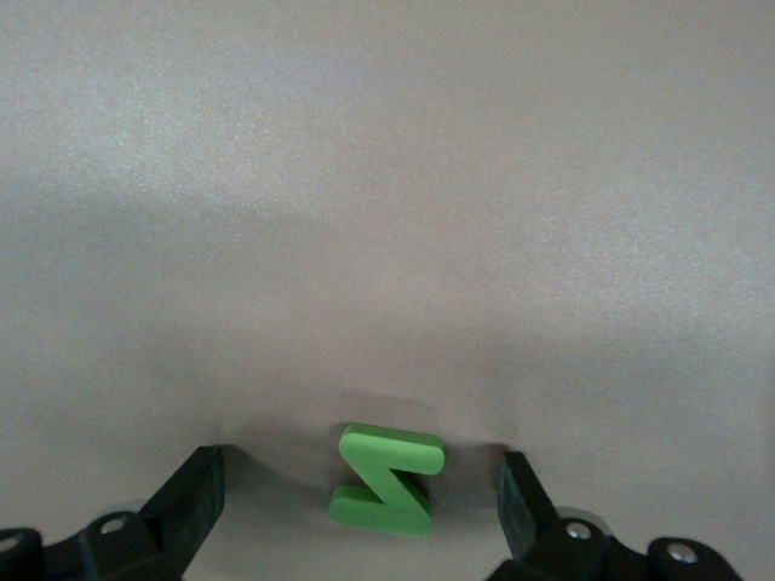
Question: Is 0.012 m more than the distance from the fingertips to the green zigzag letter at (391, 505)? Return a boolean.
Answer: false

